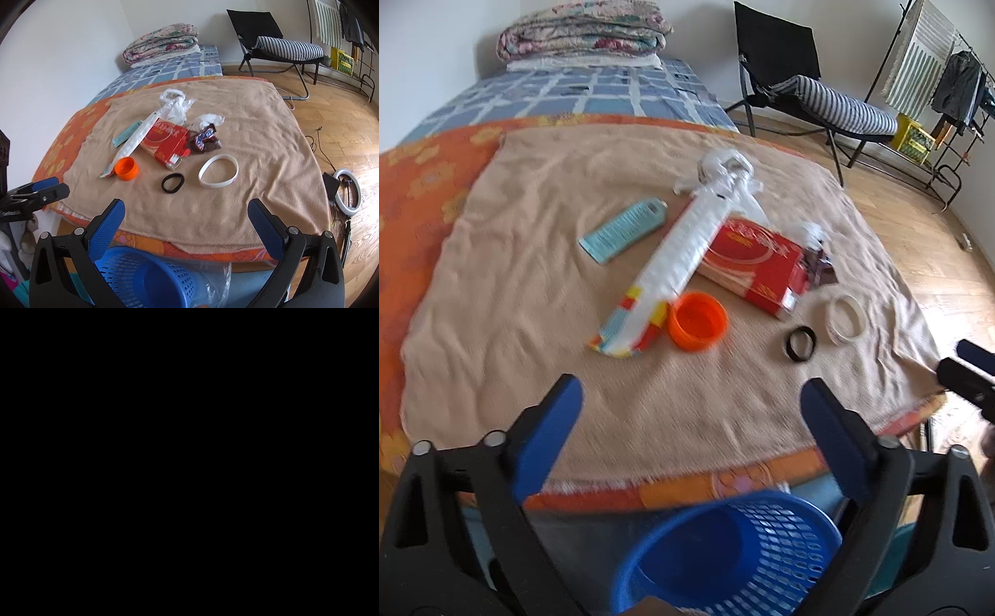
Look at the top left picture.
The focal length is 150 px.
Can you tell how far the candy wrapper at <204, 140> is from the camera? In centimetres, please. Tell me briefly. The candy wrapper at <204, 140> sits 27.0 cm from the camera.
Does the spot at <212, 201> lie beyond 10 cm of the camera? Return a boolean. True
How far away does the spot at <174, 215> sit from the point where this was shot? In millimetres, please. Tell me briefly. From the viewpoint of this photo, the spot at <174, 215> is 221 mm away.
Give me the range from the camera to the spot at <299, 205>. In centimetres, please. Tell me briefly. In this image, the depth of the spot at <299, 205> is roughly 17.6 cm.
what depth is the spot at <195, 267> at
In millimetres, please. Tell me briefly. From where the picture was taken, the spot at <195, 267> is about 389 mm away.
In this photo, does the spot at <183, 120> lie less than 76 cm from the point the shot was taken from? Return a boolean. True
